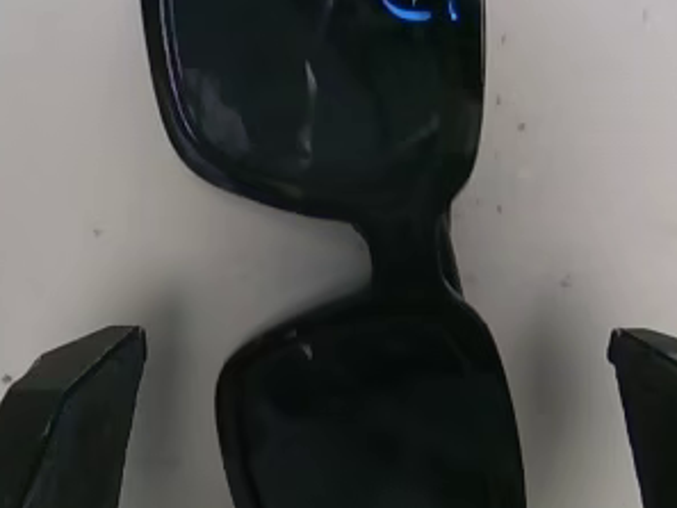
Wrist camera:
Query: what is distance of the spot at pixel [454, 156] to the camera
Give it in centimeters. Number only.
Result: 14.2
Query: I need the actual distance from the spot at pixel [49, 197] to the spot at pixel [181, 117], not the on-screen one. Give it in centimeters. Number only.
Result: 2.7
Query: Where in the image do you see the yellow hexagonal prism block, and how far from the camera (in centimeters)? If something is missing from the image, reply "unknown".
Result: unknown
